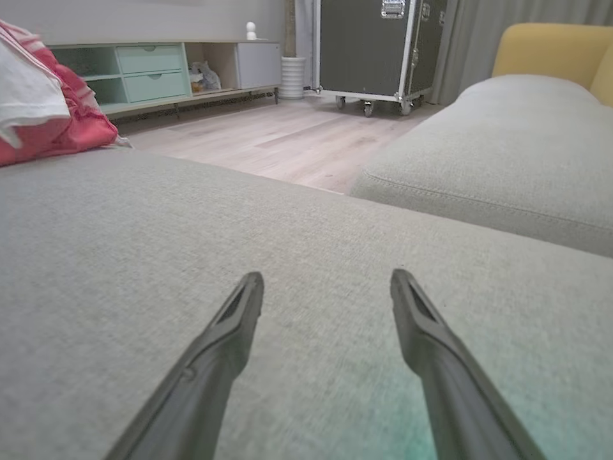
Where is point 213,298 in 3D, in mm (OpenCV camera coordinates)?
(-44, 32, 149)

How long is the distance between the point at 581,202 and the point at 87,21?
2.571 meters

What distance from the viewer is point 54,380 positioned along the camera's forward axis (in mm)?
112

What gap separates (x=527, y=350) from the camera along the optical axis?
0.394 feet

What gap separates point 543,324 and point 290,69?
3.341 m

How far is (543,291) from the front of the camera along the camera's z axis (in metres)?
0.157

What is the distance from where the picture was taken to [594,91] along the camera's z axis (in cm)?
171.7

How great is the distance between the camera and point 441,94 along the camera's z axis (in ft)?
10.404

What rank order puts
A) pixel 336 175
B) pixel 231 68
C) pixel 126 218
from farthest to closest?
pixel 231 68 > pixel 336 175 > pixel 126 218

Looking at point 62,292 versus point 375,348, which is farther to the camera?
point 62,292

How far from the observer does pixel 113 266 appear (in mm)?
173

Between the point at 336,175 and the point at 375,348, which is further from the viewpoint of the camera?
the point at 336,175

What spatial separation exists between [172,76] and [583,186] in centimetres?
229.4

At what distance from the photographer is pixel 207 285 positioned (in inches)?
6.20

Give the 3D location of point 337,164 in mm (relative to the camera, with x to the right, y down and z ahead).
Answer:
(150, -313, 1540)

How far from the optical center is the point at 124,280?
16.2 centimetres

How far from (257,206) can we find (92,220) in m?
0.114

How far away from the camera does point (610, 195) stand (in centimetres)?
34.5

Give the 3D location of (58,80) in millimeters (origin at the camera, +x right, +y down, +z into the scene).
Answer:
(-289, -174, 383)

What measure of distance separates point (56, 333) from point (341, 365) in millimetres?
120

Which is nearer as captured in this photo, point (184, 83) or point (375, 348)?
point (375, 348)

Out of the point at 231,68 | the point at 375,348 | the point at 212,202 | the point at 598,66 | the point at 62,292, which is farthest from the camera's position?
the point at 231,68

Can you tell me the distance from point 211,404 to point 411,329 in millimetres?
51
